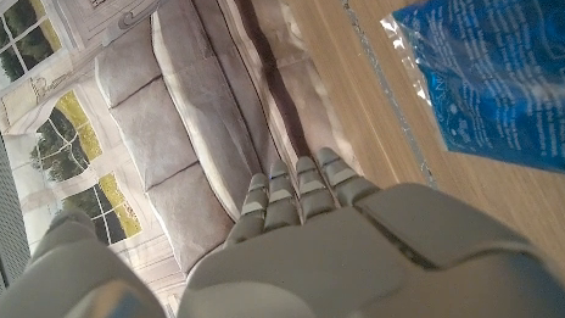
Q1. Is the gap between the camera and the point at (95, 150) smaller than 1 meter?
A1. Yep

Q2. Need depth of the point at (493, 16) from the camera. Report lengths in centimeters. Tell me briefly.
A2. The point at (493, 16) lies at roughly 15 centimeters from the camera.

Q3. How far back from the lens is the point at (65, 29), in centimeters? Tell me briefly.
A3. The camera is separated from the point at (65, 29) by 66 centimeters.

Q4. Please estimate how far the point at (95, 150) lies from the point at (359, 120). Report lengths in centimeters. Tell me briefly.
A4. A string stretched from the point at (95, 150) to the point at (359, 120) would measure 57 centimeters.

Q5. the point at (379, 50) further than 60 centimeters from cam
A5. Nope

